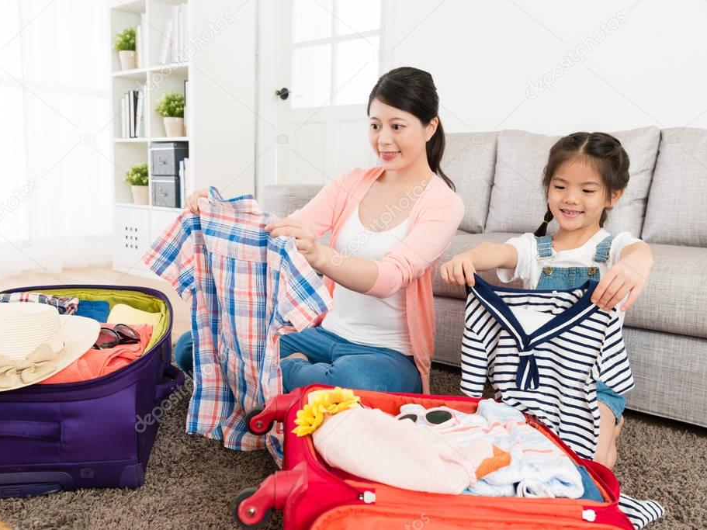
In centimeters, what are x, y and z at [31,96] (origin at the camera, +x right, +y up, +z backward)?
(-170, 89, -311)

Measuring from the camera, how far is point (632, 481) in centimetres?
120

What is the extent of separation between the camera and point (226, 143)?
320 centimetres

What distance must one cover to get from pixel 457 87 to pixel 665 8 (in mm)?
909

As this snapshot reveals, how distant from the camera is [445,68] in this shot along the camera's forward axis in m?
2.91

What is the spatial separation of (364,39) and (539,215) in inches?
64.1

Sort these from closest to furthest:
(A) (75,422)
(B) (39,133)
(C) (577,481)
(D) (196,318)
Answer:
(C) (577,481)
(A) (75,422)
(D) (196,318)
(B) (39,133)

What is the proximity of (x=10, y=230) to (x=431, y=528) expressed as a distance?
3099 mm

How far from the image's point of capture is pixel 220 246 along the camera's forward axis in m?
1.14

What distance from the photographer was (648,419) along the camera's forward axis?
157 cm

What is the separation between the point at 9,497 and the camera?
40.6 inches

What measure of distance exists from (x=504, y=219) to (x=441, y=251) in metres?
0.98

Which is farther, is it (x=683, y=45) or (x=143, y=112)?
(x=143, y=112)

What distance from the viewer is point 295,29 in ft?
11.5

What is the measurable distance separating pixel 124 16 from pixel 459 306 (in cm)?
269

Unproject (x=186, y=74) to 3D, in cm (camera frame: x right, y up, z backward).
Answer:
(-90, 102, -318)

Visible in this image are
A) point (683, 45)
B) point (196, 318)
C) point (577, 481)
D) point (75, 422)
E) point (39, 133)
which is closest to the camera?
point (577, 481)

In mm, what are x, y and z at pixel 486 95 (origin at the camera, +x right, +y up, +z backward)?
(615, 784, -2782)

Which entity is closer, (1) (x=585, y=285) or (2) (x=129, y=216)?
(1) (x=585, y=285)

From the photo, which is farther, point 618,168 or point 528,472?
point 618,168

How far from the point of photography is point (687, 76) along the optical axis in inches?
89.5

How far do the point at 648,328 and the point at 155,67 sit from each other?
2.65 metres

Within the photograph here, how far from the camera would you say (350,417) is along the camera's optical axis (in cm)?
82
